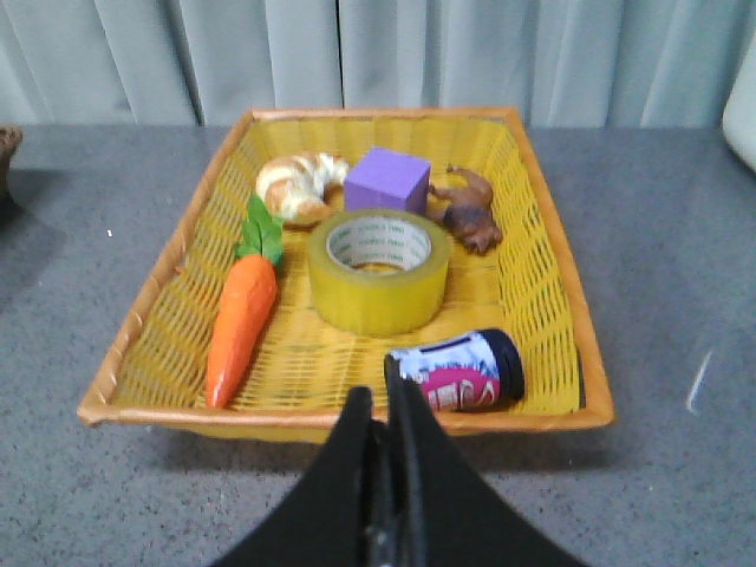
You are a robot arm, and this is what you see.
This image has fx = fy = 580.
[request] In pixel coordinates with the origin at the top-left and y increasing downward, which has the smaller y value: the tape or the purple block at (390,180)?
Options: the purple block | the tape
[reply] the purple block
[request] In a list sorted by increasing x-coordinate, would an object exactly at the image centre come after or before the toy carrot?
Options: before | after
[reply] after
[request] Tallying items from right to left across the image, does the toy carrot get tallied before the tape?
Options: no | yes
[reply] no
[request] If the image is covered over from the top downward, is the purple block at (390,180) hidden before the tape?
Options: no | yes
[reply] yes
